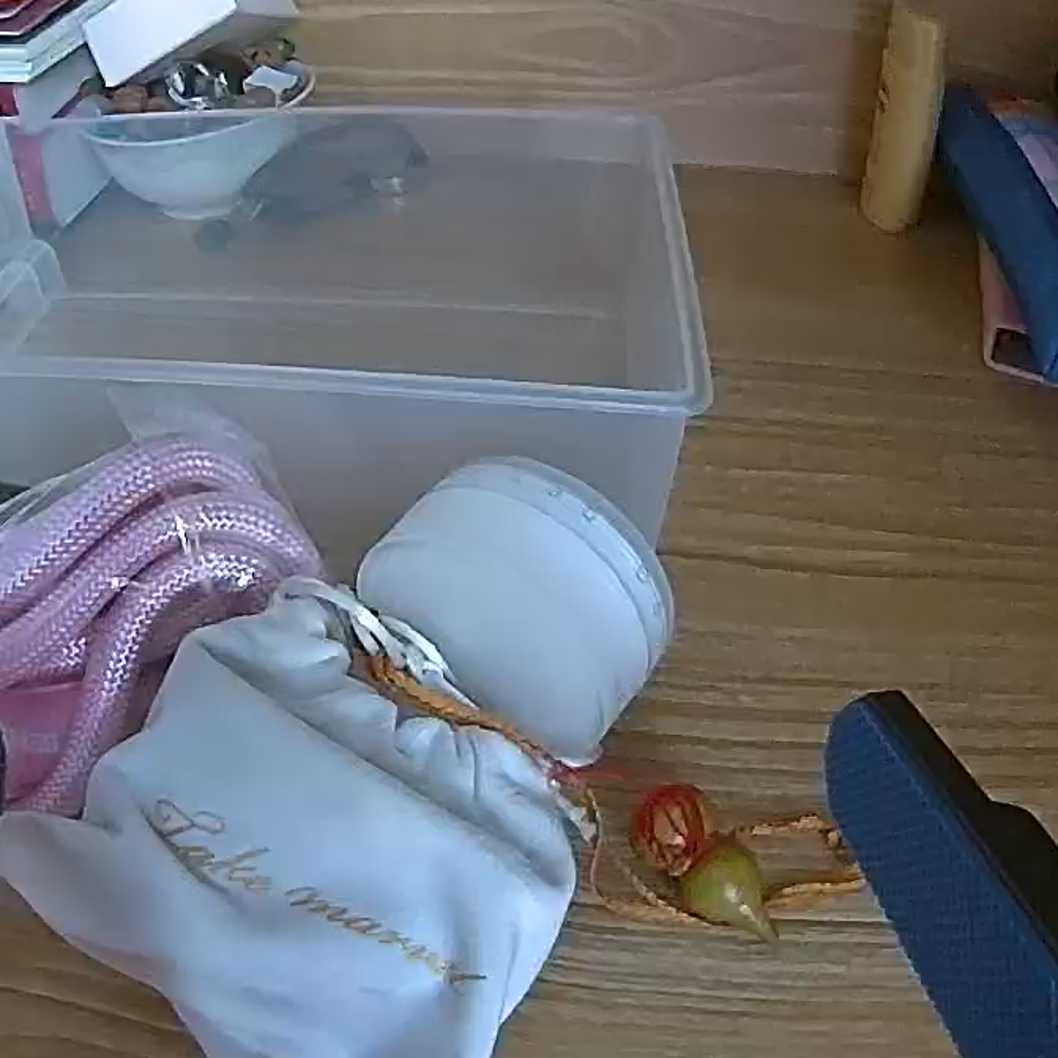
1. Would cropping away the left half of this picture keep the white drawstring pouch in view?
No
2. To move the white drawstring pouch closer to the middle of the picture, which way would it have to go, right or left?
Right
